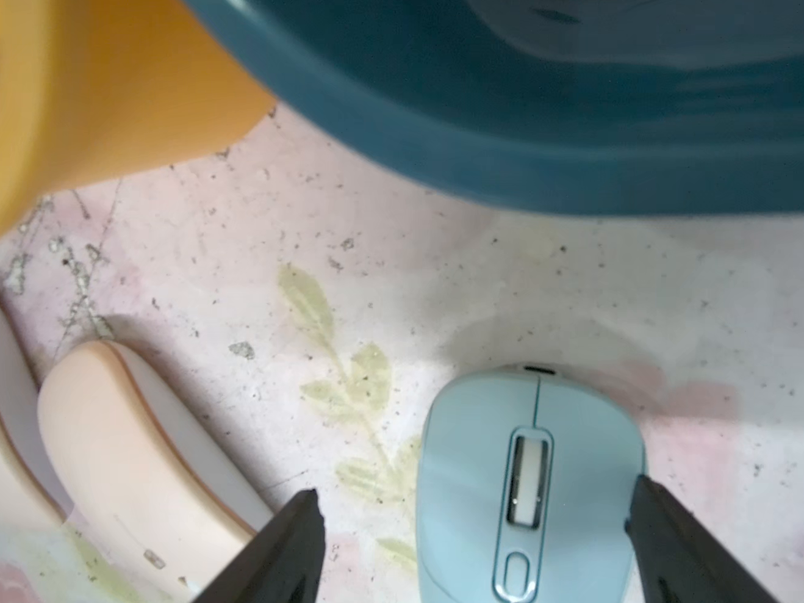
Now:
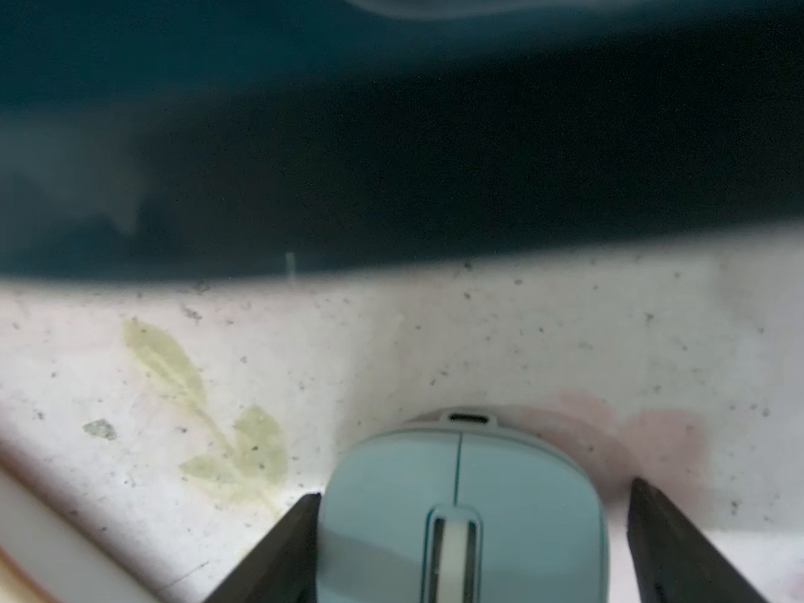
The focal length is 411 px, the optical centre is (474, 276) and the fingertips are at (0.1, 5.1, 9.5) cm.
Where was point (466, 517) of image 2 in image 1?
[541, 436]
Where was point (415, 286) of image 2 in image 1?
[518, 260]
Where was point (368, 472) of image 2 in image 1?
[464, 400]
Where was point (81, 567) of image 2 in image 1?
[215, 458]
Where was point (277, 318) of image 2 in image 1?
[404, 274]
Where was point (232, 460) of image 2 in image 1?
[345, 386]
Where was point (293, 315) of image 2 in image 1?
[417, 273]
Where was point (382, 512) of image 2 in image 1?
[474, 430]
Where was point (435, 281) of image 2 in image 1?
[534, 258]
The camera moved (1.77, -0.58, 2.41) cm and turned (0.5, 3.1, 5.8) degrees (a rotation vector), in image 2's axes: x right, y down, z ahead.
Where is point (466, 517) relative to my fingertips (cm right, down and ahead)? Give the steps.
In image 1: (541, 436)
Lens distortion: small
Without the rotation = (541, 436) rotated by (-0.5, -3.1, -5.8) degrees = (534, 432)
Disparity in y = 432 - 517 = -85 px
Pixels from centre = 432 - 276 = 156 px
Depth = (focal length * move down - pixels from centre * move ahead) / disparity = (411 * (-0.58) - 156 * 2.41) / (-85) = (-238.38 - 375.96) / (-85) = -614.34 / (-85) = 7.2 cm
Right of the camera ≈ -0.1 cm
Down from the camera ≈ 3.9 cm
From the fingertips = (right, down, depth) - fingertips = (-0.1, 3.9, 7.2) - (0.1, 5.1, 9.5) = (-0.2, -1.2, -2.3) cm
If I closed now, would that point be between the fingertips? no
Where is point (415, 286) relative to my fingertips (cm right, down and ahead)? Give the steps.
In image 1: (518, 260)
Lens distortion: small
Without the rotation = (518, 260) rotated by (-0.5, -3.1, -5.8) degrees = (494, 260)
Disparity in x = 494 - 415 = 79 px
Pixels from centre = 494 - 474 = 20 px
Depth = (focal length * move right - pixels from centre * move ahead) / disparity = (411 * 1.77 - 20 * 2.41) / 79 = (727.47 - 48.2) / 79 = 679.27 / 79 = 8.6 cm
Right of the camera = (x - centre x) * depth / focal length = (415 - 474) * 8.6 / 411 = -1.2 cm
Down from the camera = (y - centre y) * depth / focal length = (286 - 276) * 8.6 / 411 = 0.2 cm
From the fingertips = (right, down, depth) - fingertips = (-1.2, 0.2, 8.6) - (0.1, 5.1, 9.5) = (-1.3, -4.9, -0.9) cm
If I closed now, would that point be between the fingertips? no
